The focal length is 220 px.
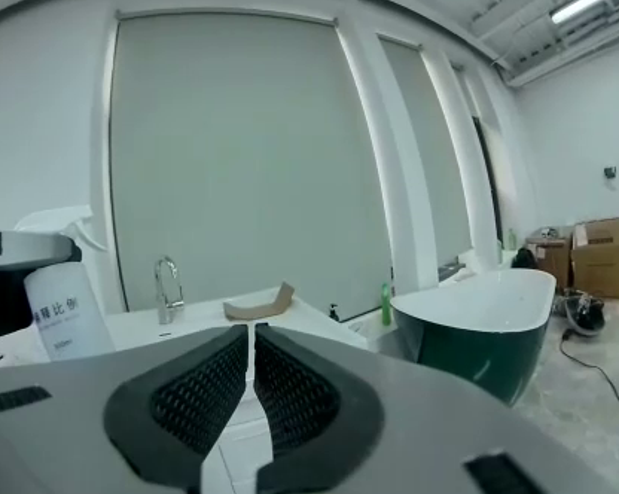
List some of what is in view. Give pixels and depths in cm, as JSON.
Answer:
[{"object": "held bottle", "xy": [67, 310], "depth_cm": 11.7}]

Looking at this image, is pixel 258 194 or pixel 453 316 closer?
pixel 453 316

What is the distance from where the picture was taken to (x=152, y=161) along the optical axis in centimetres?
82.3

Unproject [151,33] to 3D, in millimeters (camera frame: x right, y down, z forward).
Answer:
(-837, -1196, 698)

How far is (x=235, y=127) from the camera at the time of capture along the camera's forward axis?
988 millimetres

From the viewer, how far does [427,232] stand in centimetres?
137.5

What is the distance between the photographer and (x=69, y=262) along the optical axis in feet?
0.410

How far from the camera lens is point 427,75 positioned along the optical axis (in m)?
1.642

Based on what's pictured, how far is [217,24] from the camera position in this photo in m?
0.866

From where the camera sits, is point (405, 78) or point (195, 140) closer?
point (195, 140)

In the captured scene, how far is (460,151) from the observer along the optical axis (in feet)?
5.707

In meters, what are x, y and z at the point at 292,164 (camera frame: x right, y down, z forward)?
(-0.081, -0.438, 1.144)

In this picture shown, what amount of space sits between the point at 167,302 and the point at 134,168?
2.119 feet

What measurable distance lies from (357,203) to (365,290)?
0.538 meters

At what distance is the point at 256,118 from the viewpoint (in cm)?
103.3

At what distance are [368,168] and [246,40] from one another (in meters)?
1.104

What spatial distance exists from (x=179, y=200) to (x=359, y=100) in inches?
51.23

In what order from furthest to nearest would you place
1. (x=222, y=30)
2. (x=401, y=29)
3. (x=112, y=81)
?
(x=401, y=29), (x=222, y=30), (x=112, y=81)
